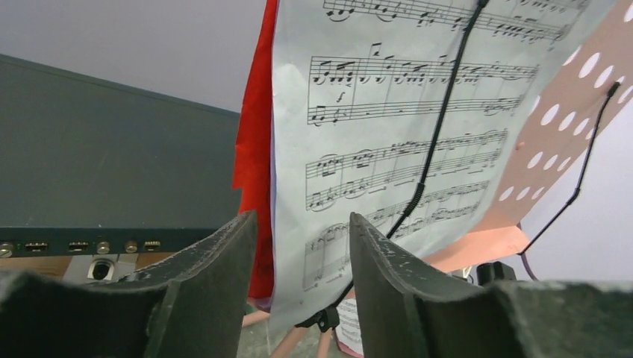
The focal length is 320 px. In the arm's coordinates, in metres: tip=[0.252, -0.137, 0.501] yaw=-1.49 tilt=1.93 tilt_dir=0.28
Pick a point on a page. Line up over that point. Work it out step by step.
Page: at (366, 51)
Going straight down, the gripper lands at: (302, 218)
Gap right in the picture ≈ -0.011 m, ignoring height (the point only appears right of the landing spot because of the viewpoint)
Gap up in the picture ≈ 0.016 m
Picture right, in the arm's axes = (cos(yaw), sin(yaw)) = (cos(-1.49), sin(-1.49)) = (0.081, -0.997)
Picture up, in the arm's axes = (-sin(yaw), cos(yaw)) = (0.997, 0.081)
Move = gap right × picture right + gap up × picture up = -0.011 × (0.081, -0.997) + 0.016 × (0.997, 0.081) = (0.015, 0.012) m
Target = tip + move = (0.252, -0.137) + (0.015, 0.012) = (0.267, -0.125) m
Distance to move = √(0.015² + 0.012²) = 0.019 m
Lined up to begin with (within 0.02 m)? 0.019 < 0.02, so yes
